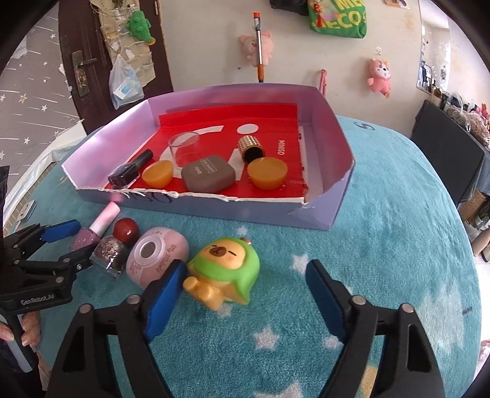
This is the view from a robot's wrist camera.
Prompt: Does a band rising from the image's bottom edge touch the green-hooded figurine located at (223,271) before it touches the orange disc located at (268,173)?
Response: Yes.

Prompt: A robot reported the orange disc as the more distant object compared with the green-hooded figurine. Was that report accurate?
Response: Yes.

